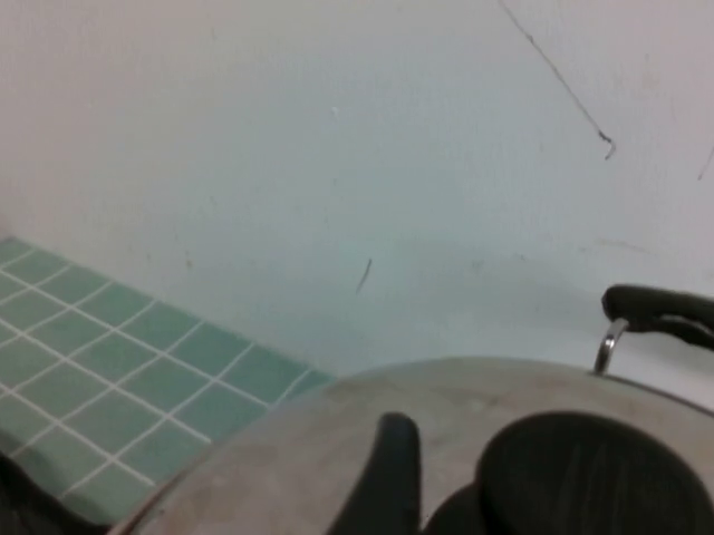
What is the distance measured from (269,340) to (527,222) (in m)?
0.225

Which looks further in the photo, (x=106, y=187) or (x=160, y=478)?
(x=106, y=187)

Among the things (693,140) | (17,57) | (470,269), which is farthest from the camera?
(17,57)

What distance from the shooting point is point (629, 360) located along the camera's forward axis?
1.133ft

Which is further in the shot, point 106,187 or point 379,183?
point 106,187

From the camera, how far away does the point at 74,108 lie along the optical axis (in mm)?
484

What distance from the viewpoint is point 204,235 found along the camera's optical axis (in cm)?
48.3

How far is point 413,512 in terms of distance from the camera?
8.4cm

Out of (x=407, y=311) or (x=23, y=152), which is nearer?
(x=407, y=311)

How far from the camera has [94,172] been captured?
0.511 metres

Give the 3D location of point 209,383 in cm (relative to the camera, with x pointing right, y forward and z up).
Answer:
(-9.4, 43.8, -6.6)

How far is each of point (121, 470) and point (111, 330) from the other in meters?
0.126

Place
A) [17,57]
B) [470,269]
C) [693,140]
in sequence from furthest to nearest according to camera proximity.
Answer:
[17,57] > [470,269] > [693,140]

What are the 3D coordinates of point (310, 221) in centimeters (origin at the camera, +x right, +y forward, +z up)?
(-2.7, 41.2, 3.7)

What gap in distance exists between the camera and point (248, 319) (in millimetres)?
496

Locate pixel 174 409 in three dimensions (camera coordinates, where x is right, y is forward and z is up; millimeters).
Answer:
(-111, 417, -78)

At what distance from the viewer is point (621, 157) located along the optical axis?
29.2cm

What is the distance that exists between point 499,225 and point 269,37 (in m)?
0.155

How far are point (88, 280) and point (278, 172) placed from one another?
8.04 inches

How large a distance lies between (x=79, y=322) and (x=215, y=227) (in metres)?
0.117

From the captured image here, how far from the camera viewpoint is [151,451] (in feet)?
1.273

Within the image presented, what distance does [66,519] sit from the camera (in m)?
0.330

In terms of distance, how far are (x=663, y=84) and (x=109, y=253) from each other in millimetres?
427
